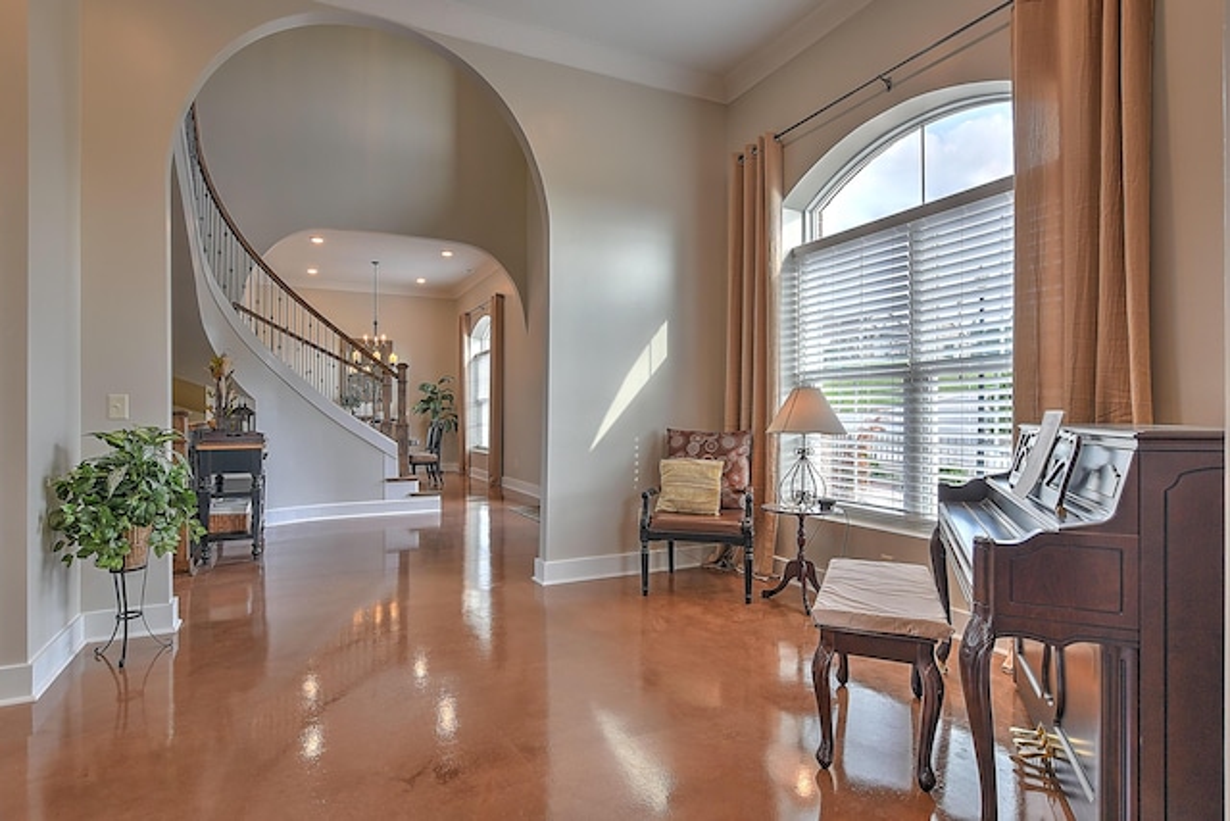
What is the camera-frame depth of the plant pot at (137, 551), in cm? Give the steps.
Edge pixels: (140, 526), (135, 570)
Physical size parallel to the image plane ≈ 22.2 cm
Size in the image = sqrt((140 - 135)^2 + (570 - 526)^2) = 44 px
Focal length ≈ 660 px
Depth = focal length * physical size / size in the image = 660 * 22.2 / 44 = 333.0 cm
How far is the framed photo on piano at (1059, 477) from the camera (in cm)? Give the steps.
Edge pixels: (1075, 432), (1044, 507)
Physical size parallel to the image plane ≈ 26.5 cm
Size in the image = sqrt((1075 - 1044)^2 + (507 - 432)^2) = 81 px
Depth = focal length * physical size / size in the image = 660 * 26.5 / 81 = 215.9 cm
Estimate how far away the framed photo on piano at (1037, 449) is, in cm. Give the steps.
Edge pixels: (1059, 408), (1018, 496)
Physical size parallel to the image plane ≈ 35.1 cm
Size in the image = sqrt((1059 - 1018)^2 + (496 - 408)^2) = 97 px
Depth = focal length * physical size / size in the image = 660 * 35.1 / 97 = 238.8 cm
